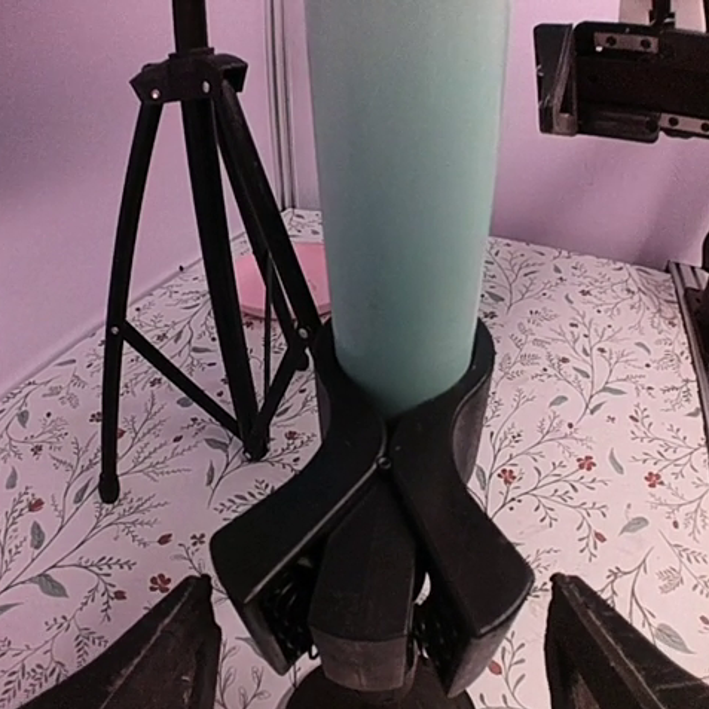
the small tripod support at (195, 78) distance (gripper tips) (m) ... 0.255
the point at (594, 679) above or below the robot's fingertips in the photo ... below
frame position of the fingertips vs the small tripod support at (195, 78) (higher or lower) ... lower
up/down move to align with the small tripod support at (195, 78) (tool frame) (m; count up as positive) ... 0.118
